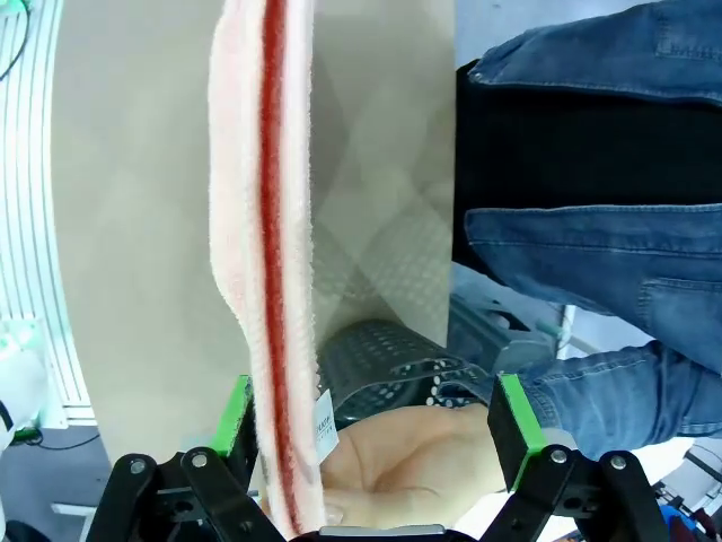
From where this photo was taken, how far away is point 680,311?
313 mm
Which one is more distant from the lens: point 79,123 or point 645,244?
Point 79,123
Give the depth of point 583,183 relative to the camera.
389 mm
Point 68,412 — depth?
646 mm
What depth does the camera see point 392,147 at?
564 mm
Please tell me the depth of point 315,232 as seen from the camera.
565 mm
